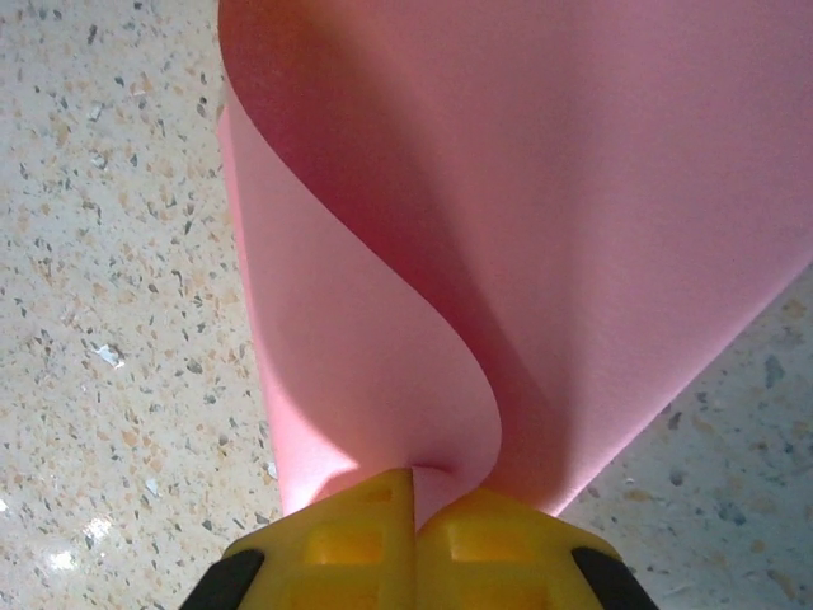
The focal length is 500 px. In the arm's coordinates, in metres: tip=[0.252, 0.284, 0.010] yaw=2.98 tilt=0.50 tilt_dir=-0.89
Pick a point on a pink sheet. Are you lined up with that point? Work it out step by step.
Pink sheet: at (515, 210)
Going straight down, the gripper lands at: (418, 491)
Offset right in the picture: about 0.018 m
Offset up in the picture: about 0.052 m
Picture right, in the arm's axes = (cos(yaw), sin(yaw)) = (cos(2.98), sin(2.98)) = (-0.987, 0.161)
Picture up, in the arm's axes = (-sin(yaw), cos(yaw)) = (-0.161, -0.987)
Move = offset right * picture right + offset up * picture up = 0.018 * (-0.987, 0.161) + 0.052 * (-0.161, -0.987) = (-0.026, -0.048) m
New position = tip + move = (0.252, 0.284) + (-0.026, -0.048) = (0.226, 0.236) m
Distance to move = sqrt((-0.026)^2 + (-0.048)^2) = 0.055 m
Lined up (within 0.02 m)? 0.055 >= 0.02, so no
